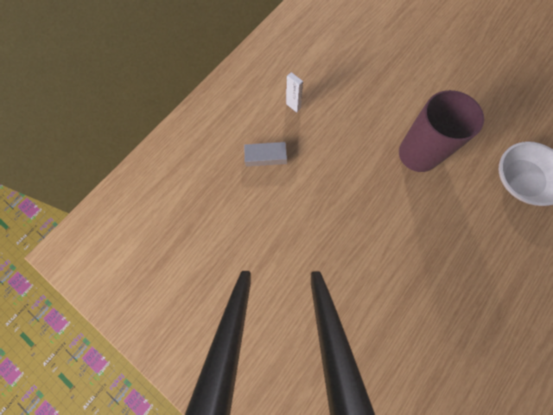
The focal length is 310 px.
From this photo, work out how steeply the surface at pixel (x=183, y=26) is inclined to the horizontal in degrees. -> 90
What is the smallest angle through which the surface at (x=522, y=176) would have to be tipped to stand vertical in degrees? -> 90
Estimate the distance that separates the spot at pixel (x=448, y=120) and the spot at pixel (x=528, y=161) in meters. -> 0.160
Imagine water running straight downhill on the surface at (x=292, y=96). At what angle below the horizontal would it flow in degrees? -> 90
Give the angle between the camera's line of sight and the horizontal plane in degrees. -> 73
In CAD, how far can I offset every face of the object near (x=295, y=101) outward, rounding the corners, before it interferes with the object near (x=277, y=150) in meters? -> 0.070
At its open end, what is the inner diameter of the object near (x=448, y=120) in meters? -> 0.071
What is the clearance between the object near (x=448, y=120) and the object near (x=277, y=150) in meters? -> 0.184
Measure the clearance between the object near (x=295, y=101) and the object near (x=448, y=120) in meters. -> 0.174
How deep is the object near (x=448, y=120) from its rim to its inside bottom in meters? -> 0.108
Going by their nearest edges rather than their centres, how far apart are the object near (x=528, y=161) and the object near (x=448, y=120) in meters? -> 0.077
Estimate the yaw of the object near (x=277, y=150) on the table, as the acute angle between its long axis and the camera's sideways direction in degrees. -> 3
